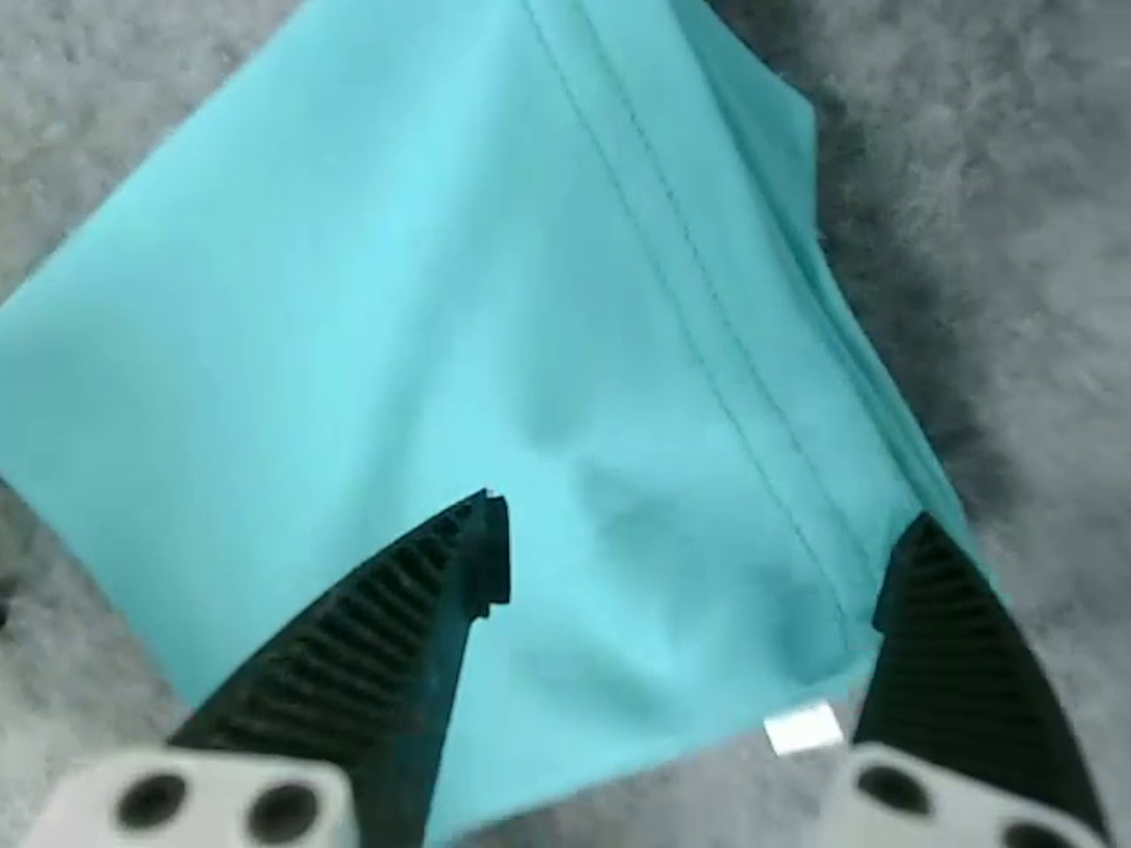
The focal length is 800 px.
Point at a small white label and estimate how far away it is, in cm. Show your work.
Pixel: (803, 728)
Edge pixels: (769, 740), (839, 721)
Apparent span = √((839 - 769)² + (740 - 721)²) = 73 px
True span ≈ 1.5 cm
Depth = focal length · true span / apparent span = 800 · 1.5 / 73 = 16.4 cm
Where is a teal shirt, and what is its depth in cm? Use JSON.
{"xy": [444, 317], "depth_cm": 15.0}
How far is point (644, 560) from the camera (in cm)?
15.7
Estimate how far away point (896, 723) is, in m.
0.085
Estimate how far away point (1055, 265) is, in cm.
12.9
